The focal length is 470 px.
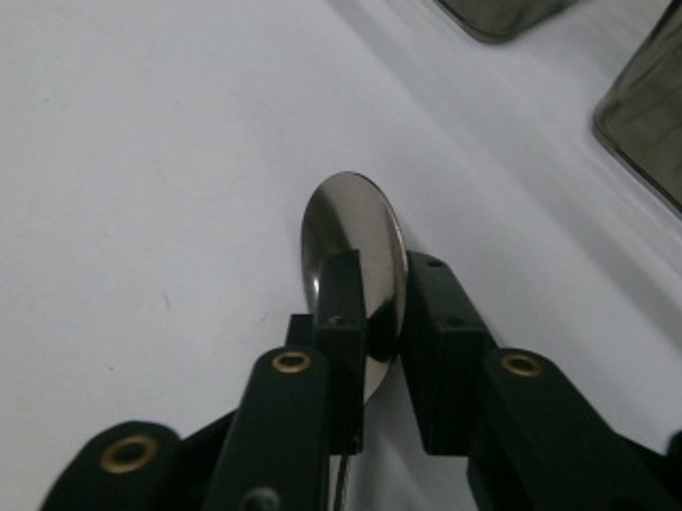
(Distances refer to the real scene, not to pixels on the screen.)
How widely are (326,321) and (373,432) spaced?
4.8cm

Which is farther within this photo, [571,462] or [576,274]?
[576,274]

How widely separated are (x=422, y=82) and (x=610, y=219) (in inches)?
2.73

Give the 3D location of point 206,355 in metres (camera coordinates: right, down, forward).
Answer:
(-0.033, 0.025, 0.114)

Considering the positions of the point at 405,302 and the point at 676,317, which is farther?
the point at 676,317

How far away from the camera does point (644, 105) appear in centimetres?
12.3

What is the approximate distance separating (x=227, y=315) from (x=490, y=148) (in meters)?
0.09

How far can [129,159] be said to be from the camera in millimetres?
137

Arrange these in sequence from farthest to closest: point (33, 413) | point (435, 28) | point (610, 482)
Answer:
point (435, 28)
point (33, 413)
point (610, 482)

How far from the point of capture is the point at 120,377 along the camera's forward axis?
0.369 ft

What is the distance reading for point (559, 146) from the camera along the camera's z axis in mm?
140

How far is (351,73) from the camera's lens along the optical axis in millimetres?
150

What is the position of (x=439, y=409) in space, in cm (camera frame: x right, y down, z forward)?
(1.5, 2.4, 7.3)

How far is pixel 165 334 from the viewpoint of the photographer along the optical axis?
0.12 m

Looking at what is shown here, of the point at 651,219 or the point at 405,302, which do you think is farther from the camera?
the point at 651,219

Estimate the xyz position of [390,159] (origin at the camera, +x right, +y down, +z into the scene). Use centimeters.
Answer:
(1.4, -2.8, 13.7)

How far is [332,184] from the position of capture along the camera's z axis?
4.10 inches

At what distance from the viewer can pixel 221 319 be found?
0.12 m

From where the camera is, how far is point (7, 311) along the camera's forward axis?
4.68 inches

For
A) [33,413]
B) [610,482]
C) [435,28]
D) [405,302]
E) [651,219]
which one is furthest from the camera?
[435,28]

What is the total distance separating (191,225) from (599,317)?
0.11m

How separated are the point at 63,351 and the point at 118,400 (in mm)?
20

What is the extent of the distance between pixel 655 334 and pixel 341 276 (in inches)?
3.42
